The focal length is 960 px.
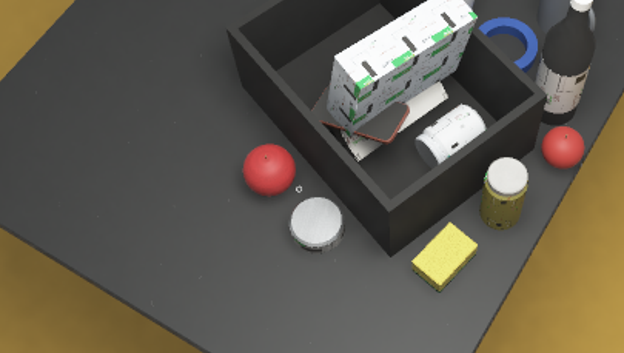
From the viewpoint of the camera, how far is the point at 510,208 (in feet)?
4.628

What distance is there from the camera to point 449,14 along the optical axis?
1383 mm

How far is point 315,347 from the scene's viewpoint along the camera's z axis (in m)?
1.430

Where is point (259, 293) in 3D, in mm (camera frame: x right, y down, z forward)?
(-78, 177, 1476)

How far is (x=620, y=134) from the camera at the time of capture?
2514 millimetres

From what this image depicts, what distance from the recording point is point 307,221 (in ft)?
4.869

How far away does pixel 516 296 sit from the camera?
2341mm

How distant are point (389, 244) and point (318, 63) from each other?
1.232 ft

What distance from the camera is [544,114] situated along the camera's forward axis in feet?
5.060

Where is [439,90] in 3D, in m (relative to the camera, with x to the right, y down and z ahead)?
(0.208, -0.141, 1.560)

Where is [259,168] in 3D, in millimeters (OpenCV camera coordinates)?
(-79, -12, 1489)

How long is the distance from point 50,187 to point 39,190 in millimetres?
17

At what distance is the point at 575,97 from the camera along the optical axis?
4.900 ft

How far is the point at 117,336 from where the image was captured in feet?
7.835
